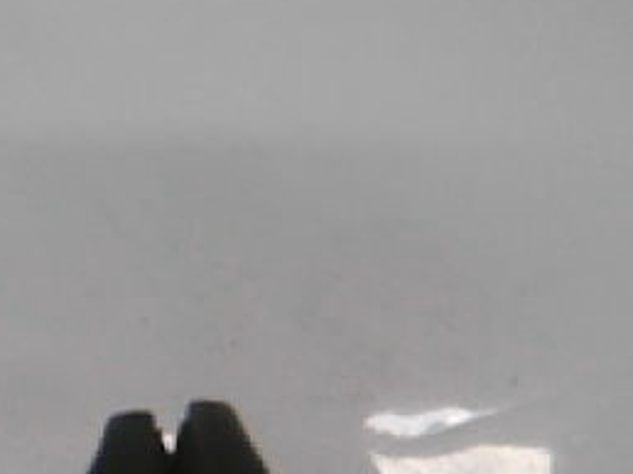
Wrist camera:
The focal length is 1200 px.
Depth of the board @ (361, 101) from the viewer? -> 0.193 metres
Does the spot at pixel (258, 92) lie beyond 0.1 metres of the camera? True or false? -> true
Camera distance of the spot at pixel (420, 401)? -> 0.189 metres
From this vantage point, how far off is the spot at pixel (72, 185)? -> 0.192 metres
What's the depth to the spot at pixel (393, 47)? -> 0.194 metres
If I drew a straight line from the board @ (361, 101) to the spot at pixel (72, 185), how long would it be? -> 0.049 metres
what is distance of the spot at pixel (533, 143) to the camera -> 0.193 metres
